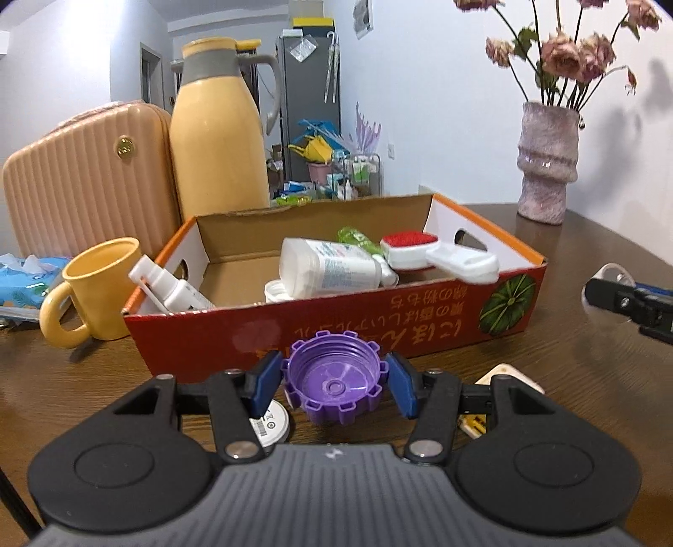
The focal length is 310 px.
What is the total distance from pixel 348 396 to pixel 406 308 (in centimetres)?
8.4

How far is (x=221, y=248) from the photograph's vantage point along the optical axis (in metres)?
0.388

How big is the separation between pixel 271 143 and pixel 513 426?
4.148 metres

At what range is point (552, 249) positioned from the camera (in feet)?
1.348

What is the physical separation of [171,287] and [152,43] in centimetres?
402.9

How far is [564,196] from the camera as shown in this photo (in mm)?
495

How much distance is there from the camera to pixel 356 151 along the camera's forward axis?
7.790ft

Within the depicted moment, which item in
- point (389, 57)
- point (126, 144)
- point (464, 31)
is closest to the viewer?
point (126, 144)

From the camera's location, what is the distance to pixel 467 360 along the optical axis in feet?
0.748

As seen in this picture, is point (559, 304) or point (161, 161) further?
point (161, 161)

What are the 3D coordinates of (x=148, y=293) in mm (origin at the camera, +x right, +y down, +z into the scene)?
(-139, 9, 204)

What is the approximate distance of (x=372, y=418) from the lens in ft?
0.618

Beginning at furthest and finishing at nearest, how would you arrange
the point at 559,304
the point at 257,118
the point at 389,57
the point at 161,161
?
the point at 389,57, the point at 257,118, the point at 161,161, the point at 559,304

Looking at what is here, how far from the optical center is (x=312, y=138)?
2.447 m

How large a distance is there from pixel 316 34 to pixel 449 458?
323.9cm

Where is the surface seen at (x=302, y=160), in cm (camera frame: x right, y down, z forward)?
(-30.2, -110.6, 275.0)

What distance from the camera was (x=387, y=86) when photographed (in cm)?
160.0

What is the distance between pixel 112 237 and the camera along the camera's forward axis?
1.178 ft

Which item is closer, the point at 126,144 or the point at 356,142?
the point at 126,144

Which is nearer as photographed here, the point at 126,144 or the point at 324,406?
the point at 324,406

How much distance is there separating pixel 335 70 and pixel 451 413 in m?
3.074

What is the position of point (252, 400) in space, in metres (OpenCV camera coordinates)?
(-0.027, 0.039, 0.096)

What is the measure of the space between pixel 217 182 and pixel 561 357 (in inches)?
17.02
